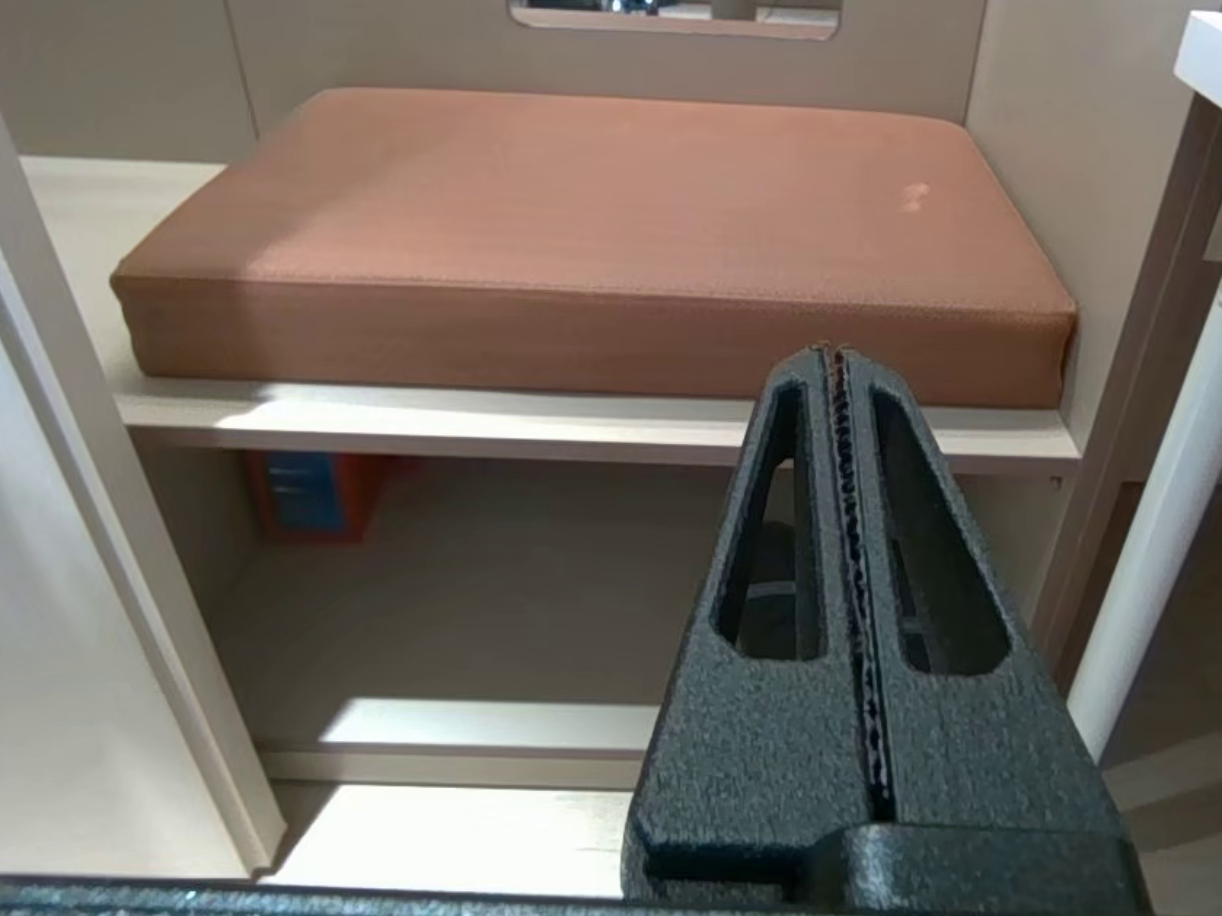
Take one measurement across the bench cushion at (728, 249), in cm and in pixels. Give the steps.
True span: about 67.5 cm
Edge pixels: (156, 228), (1049, 262)
Span in the image = sqrt((1049 - 156)^2 + (262 - 228)^2) = 894 px
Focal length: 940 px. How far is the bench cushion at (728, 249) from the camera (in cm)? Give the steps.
Depth = focal length * true span / span in the image = 940 * 67.5 / 894 = 71.0 cm
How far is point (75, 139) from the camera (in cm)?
103.9
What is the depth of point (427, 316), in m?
0.667
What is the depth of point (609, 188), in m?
0.792
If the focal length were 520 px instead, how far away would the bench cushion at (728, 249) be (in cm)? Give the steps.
Depth = focal length * true span / span in the image = 520 * 67.5 / 894 = 39.3 cm
